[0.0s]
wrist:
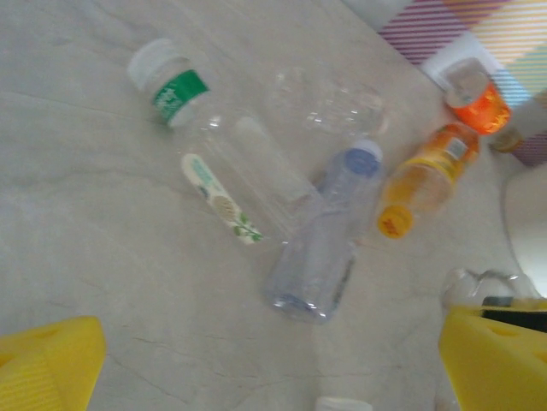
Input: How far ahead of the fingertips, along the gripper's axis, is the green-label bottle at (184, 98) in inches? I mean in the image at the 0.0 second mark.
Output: 6.5 inches
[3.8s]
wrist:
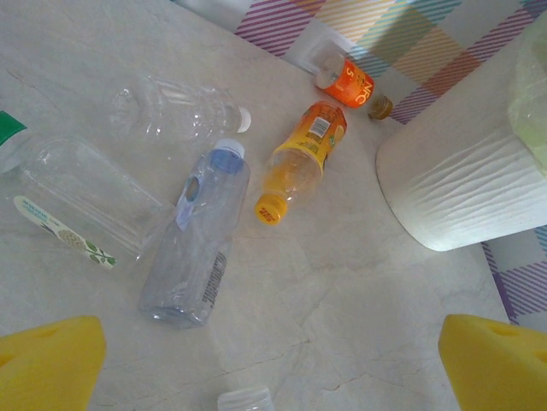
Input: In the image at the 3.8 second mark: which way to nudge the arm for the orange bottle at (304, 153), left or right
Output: right
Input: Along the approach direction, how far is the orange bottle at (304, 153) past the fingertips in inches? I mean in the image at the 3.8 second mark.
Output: 11.3 inches
